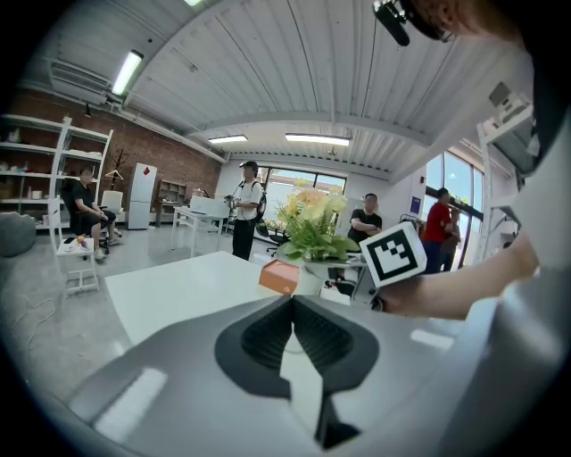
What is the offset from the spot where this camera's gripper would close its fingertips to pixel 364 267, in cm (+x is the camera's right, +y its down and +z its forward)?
(10.0, 0.2, 6.4)

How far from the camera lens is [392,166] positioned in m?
2.74

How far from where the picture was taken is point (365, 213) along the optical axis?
5.066ft

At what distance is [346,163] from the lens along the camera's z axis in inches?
133.77

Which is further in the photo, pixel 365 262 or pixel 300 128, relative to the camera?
pixel 300 128

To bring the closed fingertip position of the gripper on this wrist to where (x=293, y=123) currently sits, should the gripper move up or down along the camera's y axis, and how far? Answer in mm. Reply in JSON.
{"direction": "up", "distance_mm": 1899}

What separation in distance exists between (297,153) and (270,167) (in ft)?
3.53

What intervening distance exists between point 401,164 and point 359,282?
147.92 inches

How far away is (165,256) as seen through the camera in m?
1.71

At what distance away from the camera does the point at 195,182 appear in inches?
151.22

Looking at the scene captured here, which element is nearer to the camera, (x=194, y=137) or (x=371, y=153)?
(x=371, y=153)

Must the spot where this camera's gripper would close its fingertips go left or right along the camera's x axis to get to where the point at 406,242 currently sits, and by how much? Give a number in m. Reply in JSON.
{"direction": "right", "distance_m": 0.137}

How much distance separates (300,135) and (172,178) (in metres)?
3.68

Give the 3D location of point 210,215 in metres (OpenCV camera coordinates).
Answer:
(-1.207, -0.202, 1.890)

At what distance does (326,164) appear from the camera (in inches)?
140.38

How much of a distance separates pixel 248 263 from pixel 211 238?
3136mm

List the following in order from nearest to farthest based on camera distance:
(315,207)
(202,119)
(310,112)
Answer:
1. (315,207)
2. (310,112)
3. (202,119)

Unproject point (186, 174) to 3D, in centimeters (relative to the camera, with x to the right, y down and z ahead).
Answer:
(-317.9, -169.8, 344.9)

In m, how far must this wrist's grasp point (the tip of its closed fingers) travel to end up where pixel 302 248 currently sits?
0.14

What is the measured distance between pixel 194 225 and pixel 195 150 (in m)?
3.43

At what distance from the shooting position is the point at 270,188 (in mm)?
4385

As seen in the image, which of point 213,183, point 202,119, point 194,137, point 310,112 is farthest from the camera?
point 213,183

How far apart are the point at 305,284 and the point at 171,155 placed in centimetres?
468.7

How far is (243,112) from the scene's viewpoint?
211.3 cm

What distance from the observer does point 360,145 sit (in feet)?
7.94

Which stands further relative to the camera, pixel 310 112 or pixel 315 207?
pixel 310 112

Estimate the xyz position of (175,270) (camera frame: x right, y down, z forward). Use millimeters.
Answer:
(-443, 162, 422)
